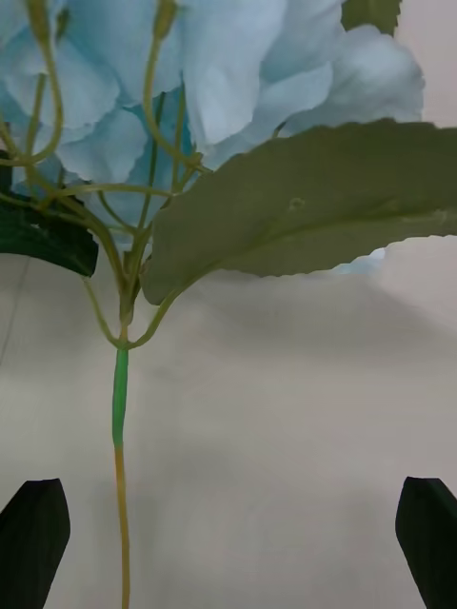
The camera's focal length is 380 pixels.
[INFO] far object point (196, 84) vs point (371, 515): point (371, 515)
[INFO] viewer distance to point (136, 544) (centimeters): 15
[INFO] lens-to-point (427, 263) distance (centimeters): 16
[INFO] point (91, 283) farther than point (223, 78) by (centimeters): 8
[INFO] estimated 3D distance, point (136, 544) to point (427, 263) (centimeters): 17
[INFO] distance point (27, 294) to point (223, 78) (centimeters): 12
